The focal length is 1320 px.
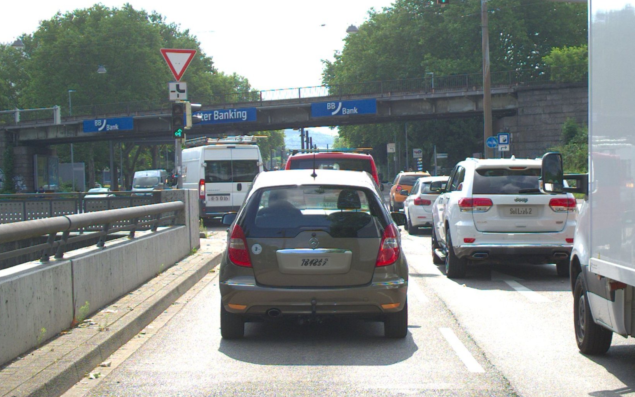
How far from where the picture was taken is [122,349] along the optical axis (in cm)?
1143

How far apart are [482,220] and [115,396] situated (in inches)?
411

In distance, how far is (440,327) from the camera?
41.1 ft

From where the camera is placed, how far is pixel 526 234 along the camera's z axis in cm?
1883

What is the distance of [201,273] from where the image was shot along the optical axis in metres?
18.5

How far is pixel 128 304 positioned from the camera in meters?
14.2

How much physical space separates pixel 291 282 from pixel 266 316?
56 centimetres

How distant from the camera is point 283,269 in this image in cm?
1222

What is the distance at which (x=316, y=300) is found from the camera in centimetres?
1211

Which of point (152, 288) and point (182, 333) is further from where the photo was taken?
point (152, 288)

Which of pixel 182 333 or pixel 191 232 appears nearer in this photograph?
pixel 182 333

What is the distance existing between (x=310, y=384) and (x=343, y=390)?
303 millimetres

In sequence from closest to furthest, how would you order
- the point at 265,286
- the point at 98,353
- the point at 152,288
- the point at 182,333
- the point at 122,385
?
1. the point at 122,385
2. the point at 98,353
3. the point at 265,286
4. the point at 182,333
5. the point at 152,288

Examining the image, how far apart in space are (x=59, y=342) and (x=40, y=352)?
673mm

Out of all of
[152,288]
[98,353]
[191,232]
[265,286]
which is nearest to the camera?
[98,353]

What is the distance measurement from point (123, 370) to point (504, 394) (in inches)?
118

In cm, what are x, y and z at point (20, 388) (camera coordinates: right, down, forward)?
(-199, 126, 886)

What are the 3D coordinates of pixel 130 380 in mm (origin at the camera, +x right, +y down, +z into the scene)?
(-1393, 1348, 9884)

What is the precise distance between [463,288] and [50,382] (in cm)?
967

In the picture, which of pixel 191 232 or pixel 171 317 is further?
pixel 191 232

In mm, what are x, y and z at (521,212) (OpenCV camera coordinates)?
(2919, 201, 18899)

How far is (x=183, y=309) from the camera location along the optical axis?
1509 cm

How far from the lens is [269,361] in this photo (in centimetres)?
1097
